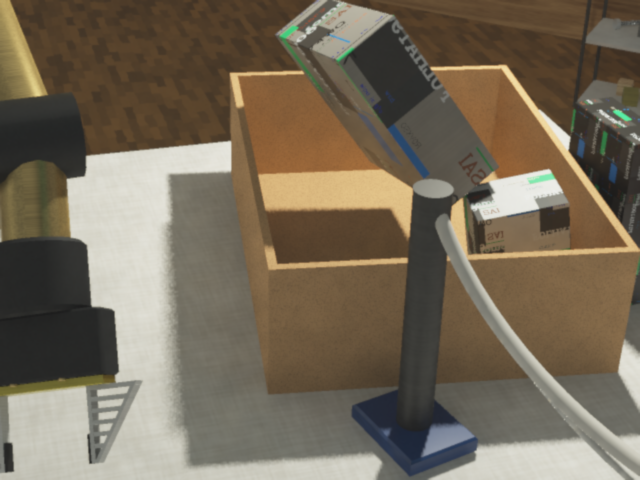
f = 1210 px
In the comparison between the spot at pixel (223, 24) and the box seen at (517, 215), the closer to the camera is the box seen at (517, 215).
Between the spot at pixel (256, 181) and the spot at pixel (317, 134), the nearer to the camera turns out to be the spot at pixel (256, 181).
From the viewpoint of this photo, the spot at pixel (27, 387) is 77 centimetres away.
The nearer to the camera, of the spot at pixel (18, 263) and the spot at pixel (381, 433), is the spot at pixel (18, 263).
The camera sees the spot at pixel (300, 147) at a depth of 132 centimetres.
